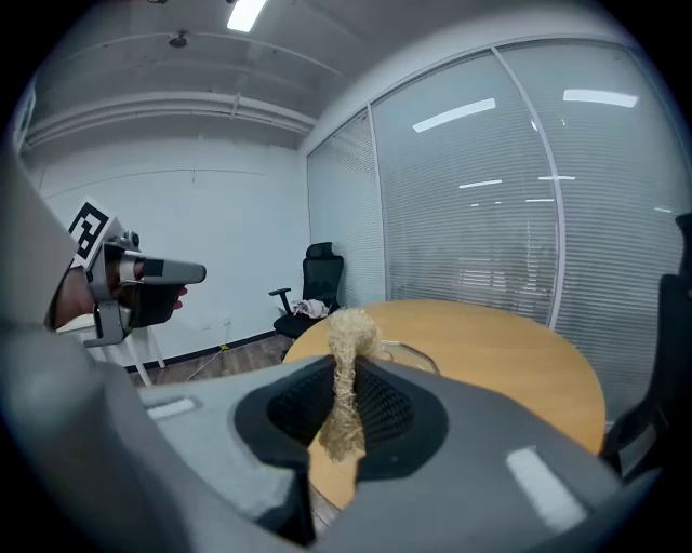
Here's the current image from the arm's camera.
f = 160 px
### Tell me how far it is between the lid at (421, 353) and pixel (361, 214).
Approx. 1224 mm

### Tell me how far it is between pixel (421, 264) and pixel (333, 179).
Approx. 1246 mm

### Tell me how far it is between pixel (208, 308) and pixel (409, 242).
Approx. 2132 mm

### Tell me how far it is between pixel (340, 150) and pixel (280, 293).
Approx. 1566 mm

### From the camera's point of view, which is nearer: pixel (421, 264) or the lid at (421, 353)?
The lid at (421, 353)

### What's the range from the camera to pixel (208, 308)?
Approx. 1498 mm

